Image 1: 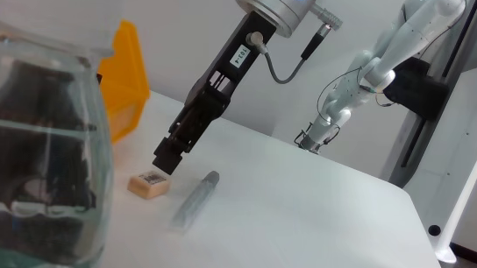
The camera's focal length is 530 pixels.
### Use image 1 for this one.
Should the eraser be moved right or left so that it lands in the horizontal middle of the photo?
right

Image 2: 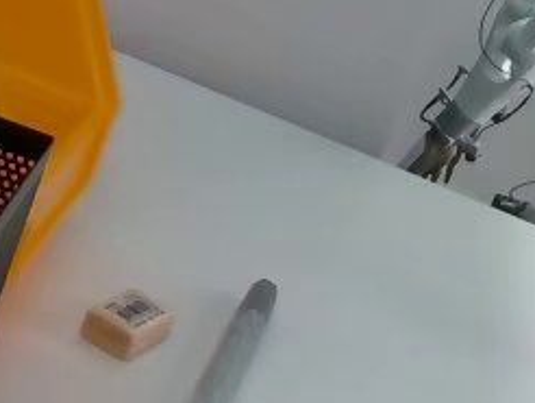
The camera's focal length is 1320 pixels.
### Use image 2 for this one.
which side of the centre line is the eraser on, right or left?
left

